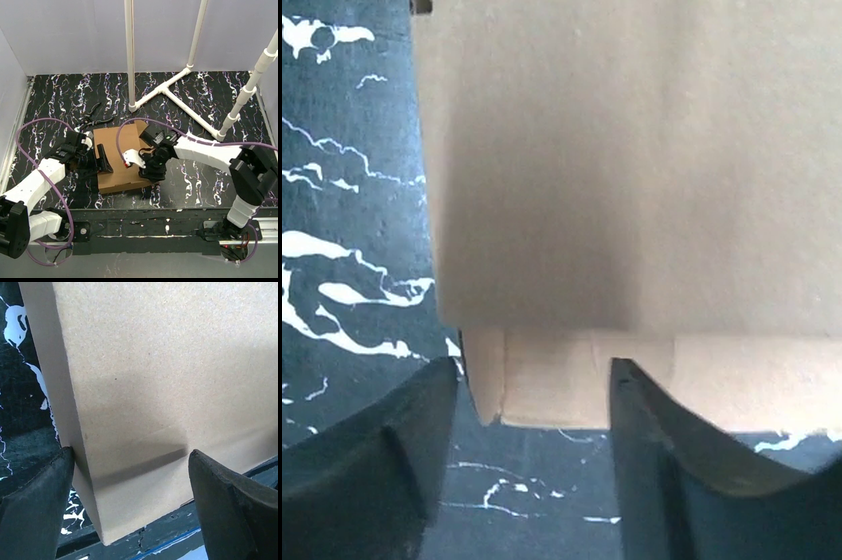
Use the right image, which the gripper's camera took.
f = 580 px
The estimated depth of the box at [795, 175] from the camera is 10.8 centimeters.
From the camera's viewpoint, the closer of pixel [437, 70] and pixel [466, 551] is pixel [437, 70].
From where the picture was taken, pixel [740, 77] is about 10.4 centimeters away.
Pixel [482, 281] is at a depth of 12.1 centimeters.
Measured from the camera, pixel [676, 58] is 10.3 centimeters away.
From where the picture was taken, pixel [410, 394] is about 11.1 centimeters away.
The segment joining pixel [466, 551] and the box at [795, 175] has a length of 19.7 centimeters.
